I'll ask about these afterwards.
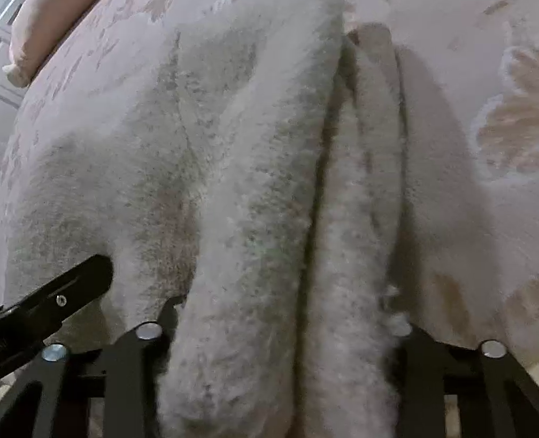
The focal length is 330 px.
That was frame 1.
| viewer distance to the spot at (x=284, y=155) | 91mm |
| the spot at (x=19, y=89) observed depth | 1253mm |
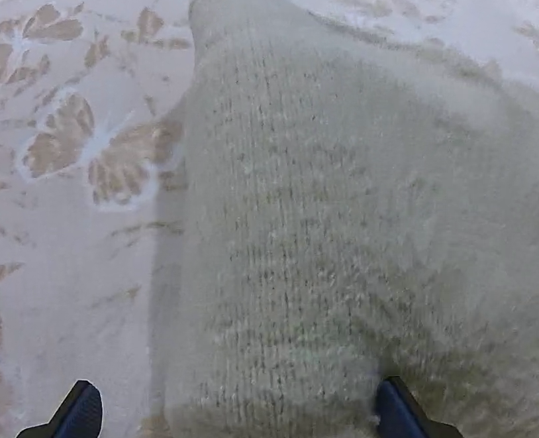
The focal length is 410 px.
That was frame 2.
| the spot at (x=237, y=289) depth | 113mm |
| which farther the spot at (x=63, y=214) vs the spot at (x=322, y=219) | the spot at (x=63, y=214) |
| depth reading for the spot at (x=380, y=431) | 103mm |
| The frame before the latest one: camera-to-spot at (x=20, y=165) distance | 498mm |
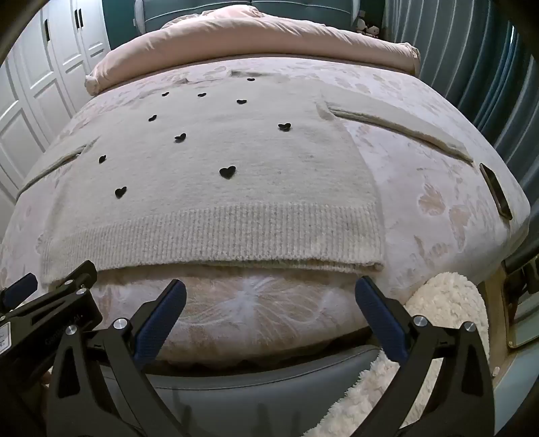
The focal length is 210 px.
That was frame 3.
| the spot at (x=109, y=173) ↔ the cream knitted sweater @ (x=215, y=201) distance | 211mm |
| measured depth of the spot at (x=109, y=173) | 260mm |
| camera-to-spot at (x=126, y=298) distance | 172mm |
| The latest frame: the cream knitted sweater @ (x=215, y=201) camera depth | 227mm |
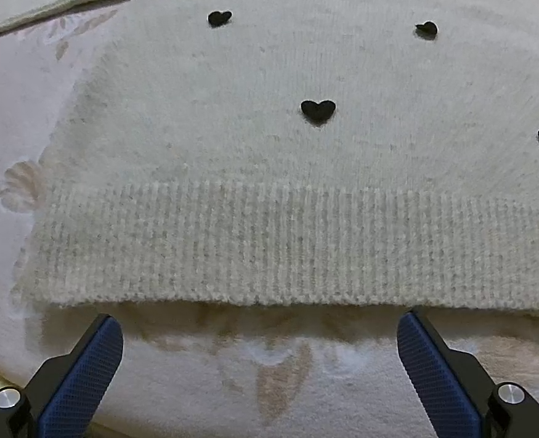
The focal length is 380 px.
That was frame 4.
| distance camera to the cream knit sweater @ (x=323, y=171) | 194mm |
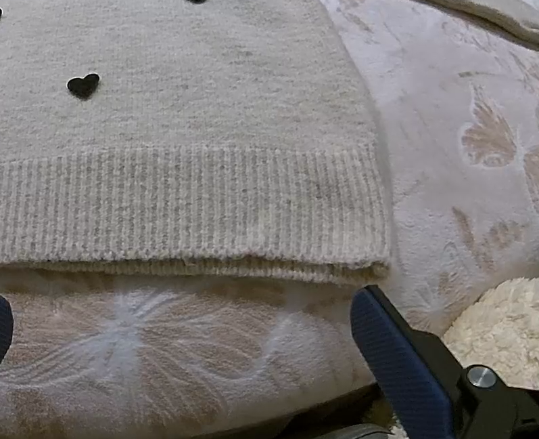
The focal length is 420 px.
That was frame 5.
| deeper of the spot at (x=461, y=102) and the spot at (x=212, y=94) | the spot at (x=461, y=102) |
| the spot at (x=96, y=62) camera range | 239mm |
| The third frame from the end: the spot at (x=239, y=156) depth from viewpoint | 265mm |
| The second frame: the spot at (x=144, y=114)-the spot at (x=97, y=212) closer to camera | the spot at (x=97, y=212) |
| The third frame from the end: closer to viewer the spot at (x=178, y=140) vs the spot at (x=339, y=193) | the spot at (x=339, y=193) |
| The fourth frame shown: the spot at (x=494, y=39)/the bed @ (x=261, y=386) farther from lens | the spot at (x=494, y=39) |
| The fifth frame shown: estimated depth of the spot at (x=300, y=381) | 207mm |
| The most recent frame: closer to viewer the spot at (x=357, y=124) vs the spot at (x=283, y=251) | the spot at (x=283, y=251) |
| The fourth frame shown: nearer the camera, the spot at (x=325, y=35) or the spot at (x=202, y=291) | the spot at (x=202, y=291) |
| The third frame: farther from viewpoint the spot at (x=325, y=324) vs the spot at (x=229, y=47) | the spot at (x=229, y=47) |
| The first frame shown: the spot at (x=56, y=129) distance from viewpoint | 433mm |
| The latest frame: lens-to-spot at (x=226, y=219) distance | 211mm |
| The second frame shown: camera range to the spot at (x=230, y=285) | 114mm |
